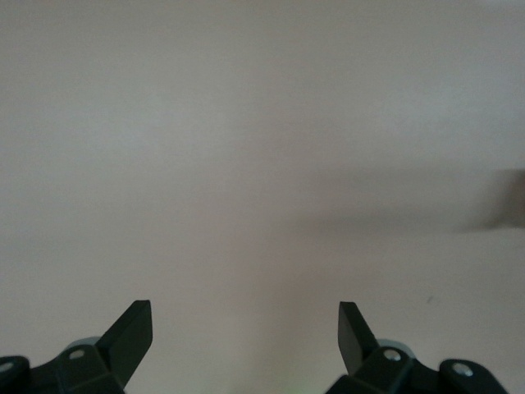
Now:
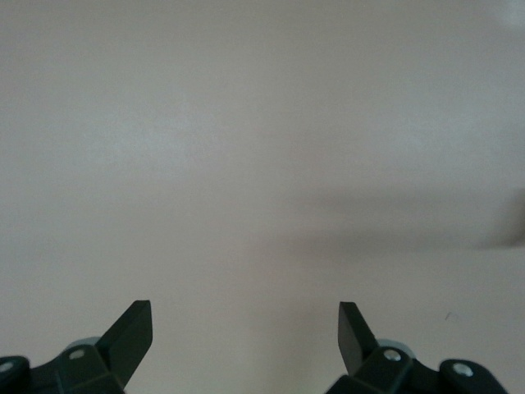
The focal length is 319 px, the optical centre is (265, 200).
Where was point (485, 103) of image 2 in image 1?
[462, 84]
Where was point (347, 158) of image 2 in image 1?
[322, 147]
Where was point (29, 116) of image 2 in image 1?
out of view
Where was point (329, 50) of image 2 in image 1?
[300, 36]
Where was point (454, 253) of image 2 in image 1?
[433, 238]
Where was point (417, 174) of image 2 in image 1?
[395, 160]
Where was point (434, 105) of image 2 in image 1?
[410, 89]
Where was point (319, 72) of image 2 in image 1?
[290, 60]
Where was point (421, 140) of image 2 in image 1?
[397, 126]
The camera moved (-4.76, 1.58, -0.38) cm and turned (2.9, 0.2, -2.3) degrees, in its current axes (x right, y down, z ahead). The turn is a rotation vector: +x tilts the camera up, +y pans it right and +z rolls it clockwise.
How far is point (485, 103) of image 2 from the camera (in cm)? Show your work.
In image 1: (462, 84)
Lens distortion: small
With the camera's turn undone = (462, 84) rotated by (-2.9, -0.2, 2.3) degrees = (461, 110)
Disparity in x = 461 - 485 = -24 px
Pixels from centre = 461 - 265 = 196 px
Depth = (focal length * move right - pixels from centre * move ahead) / disparity = (319 * (-4.76) - 196 * (-0.38)) / (-24) = (-1518.44 - (-74.48)) / (-24) = -1443.96 / (-24) = 60.2 cm
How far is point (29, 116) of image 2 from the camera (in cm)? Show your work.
In image 1: out of view, so can't triangulate
Depth ≈ 59.7 cm
